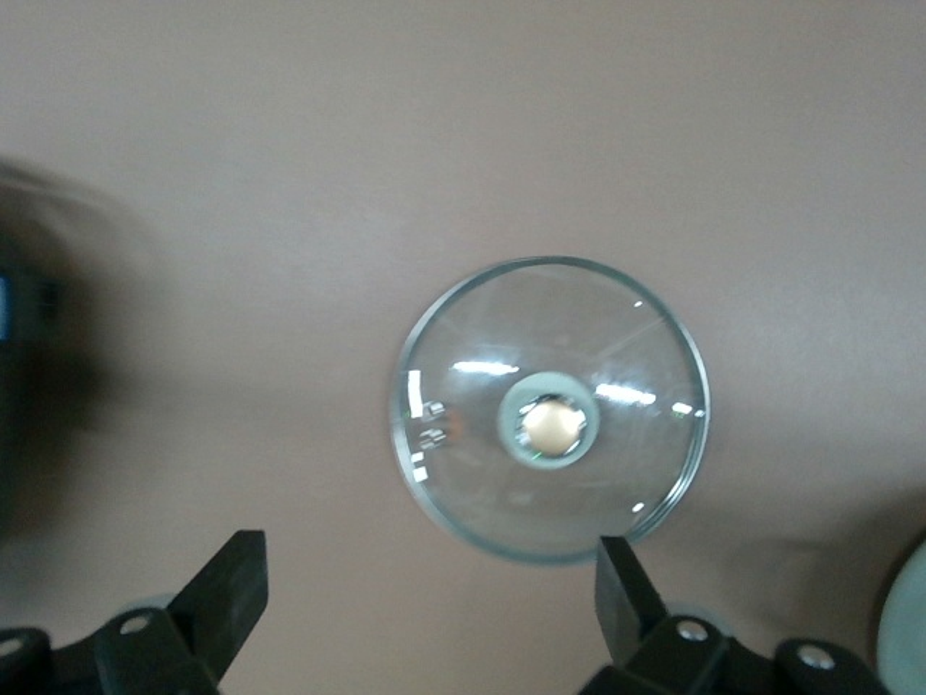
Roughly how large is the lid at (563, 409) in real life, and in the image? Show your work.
True size ~ 24.1 cm
Edge pixels: (392, 409), (708, 409)
Size in the image = 708 - 392 = 316 px
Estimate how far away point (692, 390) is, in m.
0.424
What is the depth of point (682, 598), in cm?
43.3
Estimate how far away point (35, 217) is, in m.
0.449
